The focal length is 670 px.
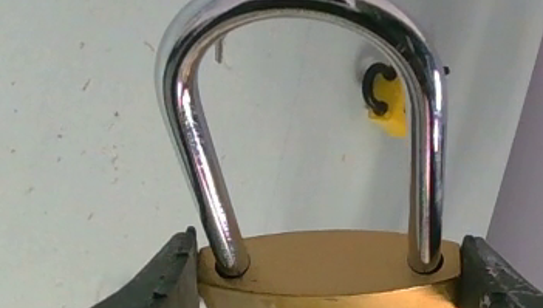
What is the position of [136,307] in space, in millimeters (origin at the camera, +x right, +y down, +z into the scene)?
(-20, 23, 104)

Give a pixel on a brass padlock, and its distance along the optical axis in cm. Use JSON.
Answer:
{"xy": [328, 301], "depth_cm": 13.1}

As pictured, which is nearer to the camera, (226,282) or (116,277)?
(226,282)

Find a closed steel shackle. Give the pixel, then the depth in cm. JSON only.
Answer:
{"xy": [303, 90], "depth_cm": 42.1}

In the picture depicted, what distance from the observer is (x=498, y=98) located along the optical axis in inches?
27.00

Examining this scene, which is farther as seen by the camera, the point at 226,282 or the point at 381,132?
the point at 381,132

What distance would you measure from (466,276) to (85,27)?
0.215 meters

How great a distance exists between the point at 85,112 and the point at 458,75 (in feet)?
1.267

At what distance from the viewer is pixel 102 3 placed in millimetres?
296

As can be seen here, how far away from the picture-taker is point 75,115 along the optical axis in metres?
0.300

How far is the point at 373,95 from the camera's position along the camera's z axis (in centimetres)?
46.4

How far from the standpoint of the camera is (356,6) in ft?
0.311

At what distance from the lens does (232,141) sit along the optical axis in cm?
38.2

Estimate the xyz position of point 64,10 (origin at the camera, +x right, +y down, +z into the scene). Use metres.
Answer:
(-0.083, -0.058, 0.283)

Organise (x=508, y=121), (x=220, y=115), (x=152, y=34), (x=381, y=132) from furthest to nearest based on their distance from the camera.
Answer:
1. (x=508, y=121)
2. (x=381, y=132)
3. (x=220, y=115)
4. (x=152, y=34)

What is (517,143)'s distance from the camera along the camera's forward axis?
80.0 centimetres

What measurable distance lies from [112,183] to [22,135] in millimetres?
53

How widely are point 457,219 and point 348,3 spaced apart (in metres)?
0.621

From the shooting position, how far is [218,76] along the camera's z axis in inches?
14.18
